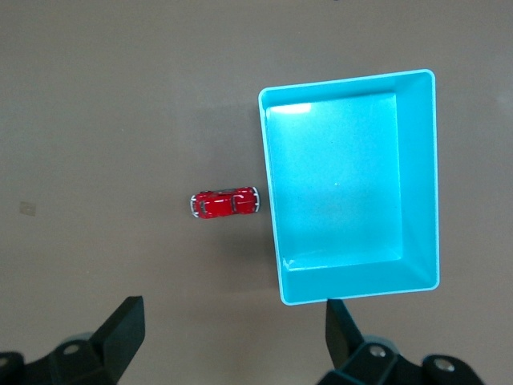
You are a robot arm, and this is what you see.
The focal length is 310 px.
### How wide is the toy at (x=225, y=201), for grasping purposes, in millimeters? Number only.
41

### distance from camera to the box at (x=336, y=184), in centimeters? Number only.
53.7

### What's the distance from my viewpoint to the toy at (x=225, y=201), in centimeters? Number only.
50.5

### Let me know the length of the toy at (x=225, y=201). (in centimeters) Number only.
11.6

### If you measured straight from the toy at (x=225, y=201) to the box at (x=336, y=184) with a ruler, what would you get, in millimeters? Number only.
193

